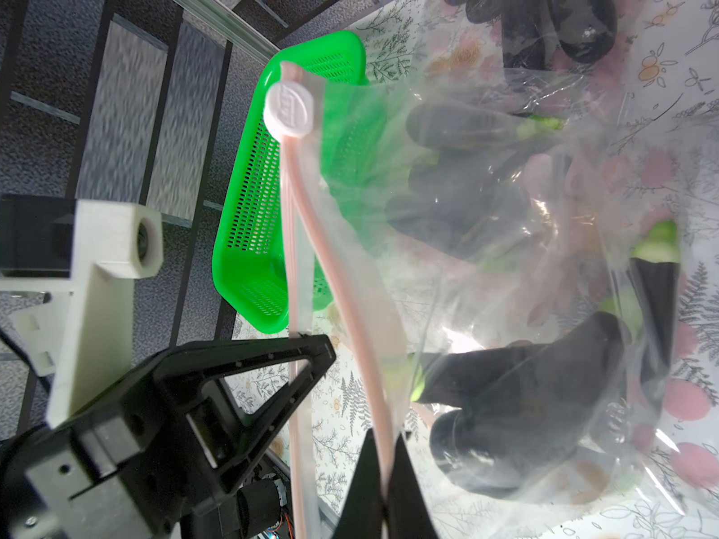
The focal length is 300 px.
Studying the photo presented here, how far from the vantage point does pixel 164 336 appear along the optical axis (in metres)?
0.631

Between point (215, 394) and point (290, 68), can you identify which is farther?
point (215, 394)

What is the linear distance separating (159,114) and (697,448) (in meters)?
0.818

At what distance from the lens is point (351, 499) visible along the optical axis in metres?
0.067

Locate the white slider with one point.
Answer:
[289,109]

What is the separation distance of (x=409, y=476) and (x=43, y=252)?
0.527 ft

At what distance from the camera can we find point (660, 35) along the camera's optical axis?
23.8 centimetres

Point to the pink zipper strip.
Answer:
[333, 263]

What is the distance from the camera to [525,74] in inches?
11.24

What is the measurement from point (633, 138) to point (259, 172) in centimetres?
51.9

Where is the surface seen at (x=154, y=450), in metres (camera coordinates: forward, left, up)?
(0.124, 0.080, -0.066)

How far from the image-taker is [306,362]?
0.537 ft

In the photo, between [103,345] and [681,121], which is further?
[681,121]

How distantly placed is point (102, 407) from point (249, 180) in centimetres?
49.0

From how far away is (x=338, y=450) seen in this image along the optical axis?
41.6 cm

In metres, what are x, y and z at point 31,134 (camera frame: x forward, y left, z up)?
(0.482, 0.479, 0.184)

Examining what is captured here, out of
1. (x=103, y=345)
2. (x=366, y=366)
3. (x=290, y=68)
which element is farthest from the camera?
(x=103, y=345)

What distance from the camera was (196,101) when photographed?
2.071 feet

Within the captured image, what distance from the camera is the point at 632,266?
8.44 inches
